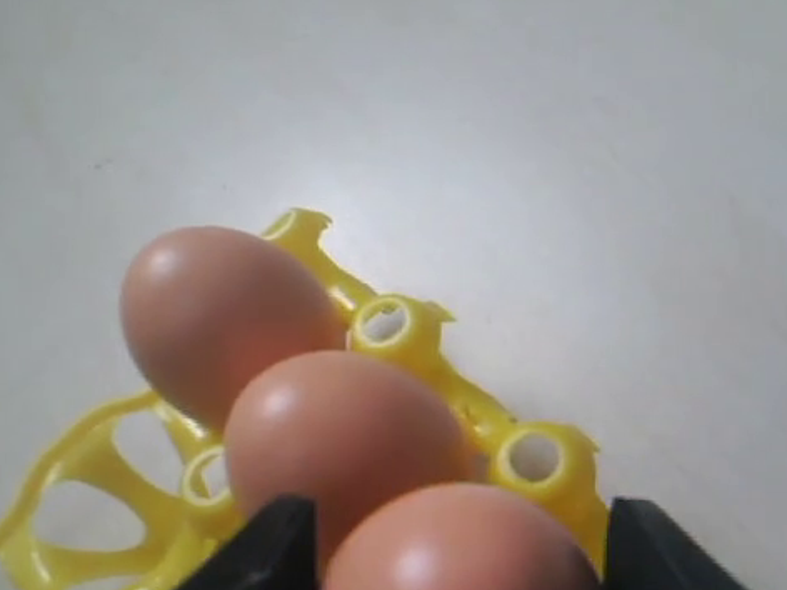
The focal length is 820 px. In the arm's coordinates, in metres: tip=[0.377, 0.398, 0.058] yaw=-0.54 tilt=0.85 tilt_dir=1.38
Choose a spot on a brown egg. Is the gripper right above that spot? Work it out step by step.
Brown egg: at (217, 304)
Where the gripper would land: (465, 555)
Offset right in the image: about -0.055 m
Offset up in the image: about 0.052 m
Image right, in the arm's axes = (cos(yaw), sin(yaw)) = (cos(-0.54), sin(-0.54)) = (0.858, -0.514)
Image up, in the arm's axes = (-sin(yaw), cos(yaw)) = (0.514, 0.858)
Move = offset right * image right + offset up * image up = -0.055 * (0.858, -0.514) + 0.052 * (0.514, 0.858) = (-0.020, 0.073) m
New position = tip + move = (0.377, 0.398) + (-0.020, 0.073) = (0.357, 0.471) m
Length of the move = sqrt((-0.020)^2 + 0.073^2) = 0.076 m
Lined up (within 0.02 m)? 0.076 >= 0.02, so no
